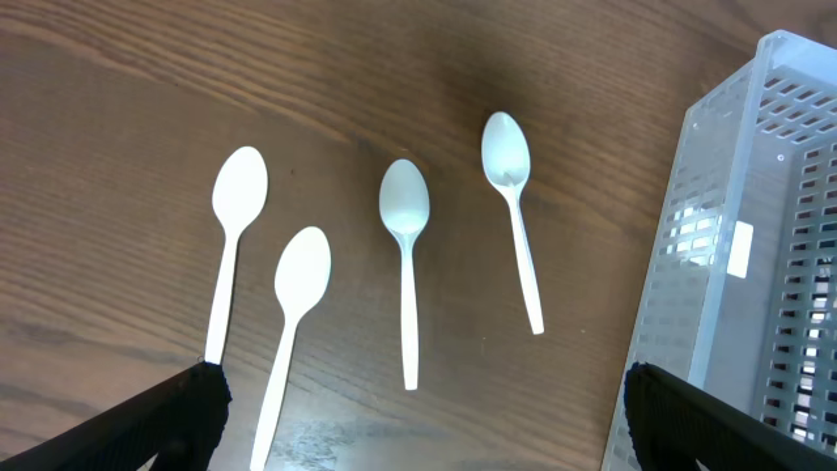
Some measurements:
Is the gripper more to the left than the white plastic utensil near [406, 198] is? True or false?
false
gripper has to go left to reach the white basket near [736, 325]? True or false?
false
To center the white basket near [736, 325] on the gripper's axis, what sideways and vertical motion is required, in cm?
right: 24.8 cm, down: 13.5 cm
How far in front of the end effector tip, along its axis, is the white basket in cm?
19.5 cm
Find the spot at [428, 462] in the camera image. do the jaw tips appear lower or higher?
higher
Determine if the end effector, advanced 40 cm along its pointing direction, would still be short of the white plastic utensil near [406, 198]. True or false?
false
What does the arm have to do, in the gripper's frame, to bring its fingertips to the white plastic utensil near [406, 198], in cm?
left: 1.1 cm, down: 4.2 cm, forward: 22.6 cm
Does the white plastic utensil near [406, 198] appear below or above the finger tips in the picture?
above
